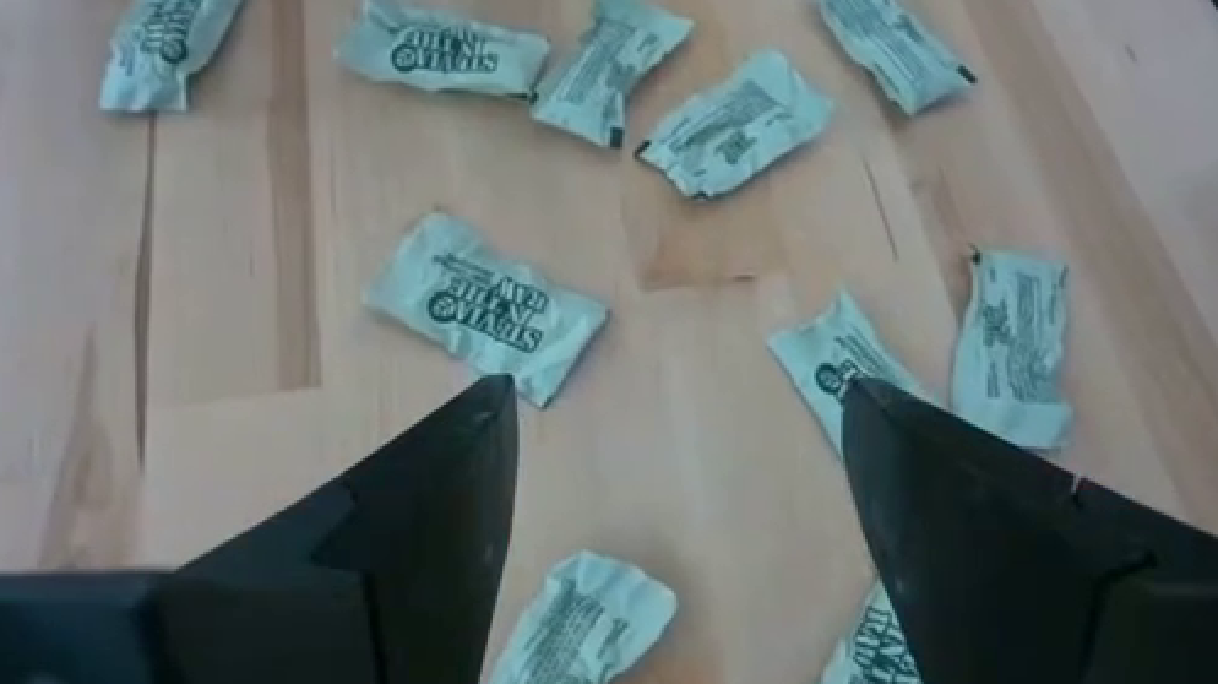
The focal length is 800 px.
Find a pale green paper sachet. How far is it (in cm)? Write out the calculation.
Position in the image: (515, 324)
Edges: (397, 253), (577, 359)
Size in the image = sqrt((577 - 397)^2 + (359 - 253)^2) = 209 px
Real size ≈ 5.7 cm
Distance from the camera = focal length * real size / size in the image = 800 * 5.7 / 209 = 21.8 cm
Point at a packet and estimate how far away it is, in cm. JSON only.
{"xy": [635, 33], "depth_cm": 25.2}
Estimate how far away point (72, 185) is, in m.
0.221
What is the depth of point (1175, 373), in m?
0.226
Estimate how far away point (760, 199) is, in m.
0.237
